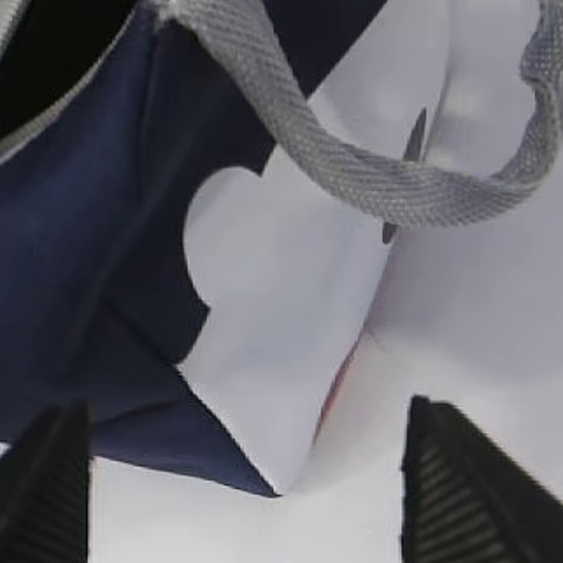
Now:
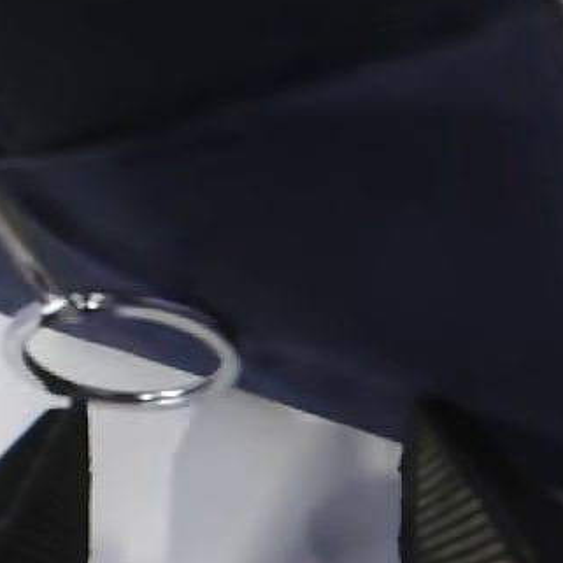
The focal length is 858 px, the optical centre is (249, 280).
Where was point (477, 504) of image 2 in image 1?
on the gripper
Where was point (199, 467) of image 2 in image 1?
[97, 479]
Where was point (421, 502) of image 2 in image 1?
on the gripper
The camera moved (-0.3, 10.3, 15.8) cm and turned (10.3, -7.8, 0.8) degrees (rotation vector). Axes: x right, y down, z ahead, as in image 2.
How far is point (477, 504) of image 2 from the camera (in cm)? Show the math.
Same point in image 1: it moves with the camera, so can't triangulate
Depth by eye ≈ 9.0 cm
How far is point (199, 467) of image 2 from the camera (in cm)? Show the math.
Same point in image 1: (97, 479)
Lens distortion: small
Corrected for the turn = (97, 479) rotated by (-10.3, 7.8, -0.8) degrees = (214, 648)
Parallax in y = 648 - 467 = 181 px
Pixels from centre = 648 - 280 = 368 px
Depth = (focal length × move down - pixels from centre × move ahead) / parallax = (858 × 10.3 - 368 × 15.8) / 181 = (8837.4 - 5814.4) / 181 = 3023 / 181 = 16.7 cm
